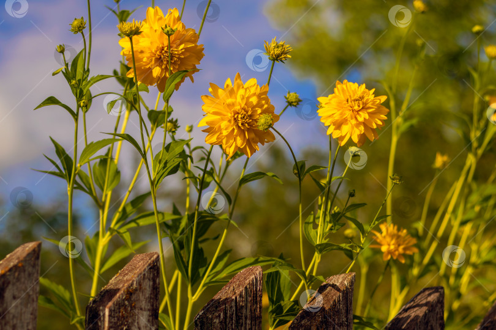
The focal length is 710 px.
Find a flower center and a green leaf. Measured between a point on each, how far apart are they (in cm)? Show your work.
Flower center: at (165, 58), depth ≈ 87.7 cm
Green leaf: at (244, 265), depth ≈ 89.3 cm
Offset in the image plane ≈ 27.6 cm
Depth offset = 89.3 − 87.7 = 1.6 cm
Total distance = √(offset in the image plane² + depth offset²) = √(27.6² + 1.6²) = 27.6 cm
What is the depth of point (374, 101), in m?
0.892
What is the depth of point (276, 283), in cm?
87.1
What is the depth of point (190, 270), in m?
0.864
